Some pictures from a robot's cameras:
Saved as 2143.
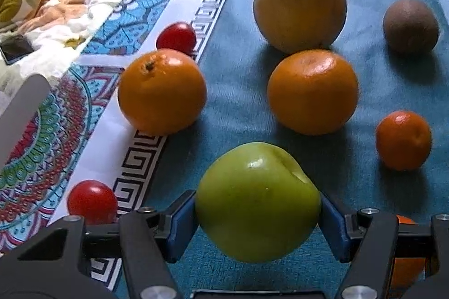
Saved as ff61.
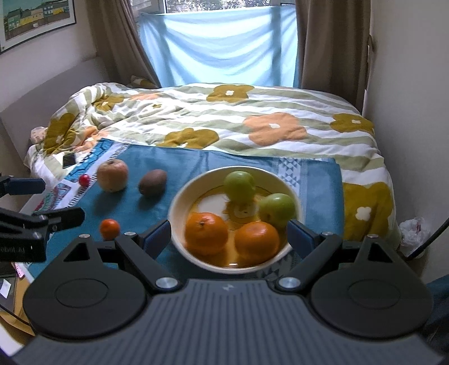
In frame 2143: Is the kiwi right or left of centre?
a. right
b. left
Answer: a
